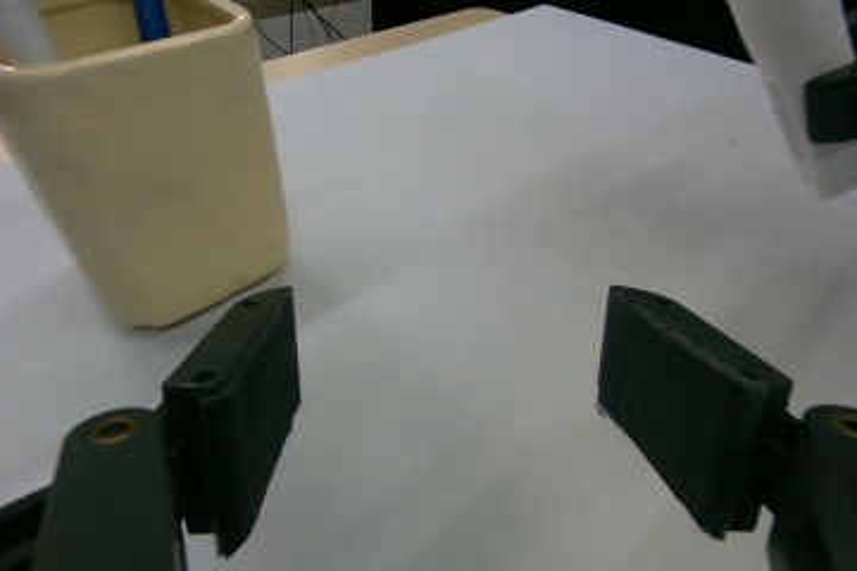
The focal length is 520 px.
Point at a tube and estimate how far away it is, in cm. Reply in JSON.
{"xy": [789, 55], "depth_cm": 16.0}
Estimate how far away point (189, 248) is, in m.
0.196
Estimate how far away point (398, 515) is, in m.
0.166
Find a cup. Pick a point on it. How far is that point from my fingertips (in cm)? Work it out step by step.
Where the fingertips would meet: pixel (452, 320), depth ≈ 11.4 cm
Cup: pixel (146, 155), depth ≈ 16.6 cm
Forward = object depth - fingertip depth = 16.6 - 11.4 = 5.2 cm
Right of the fingertips ≈ -9.4 cm
Down from the fingertips ≈ -4.9 cm
Total distance = √(forward² + right² + down²) = √(5.2² + (-9.4)² + (-4.9)²) = 11.8 cm
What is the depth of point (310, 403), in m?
0.196
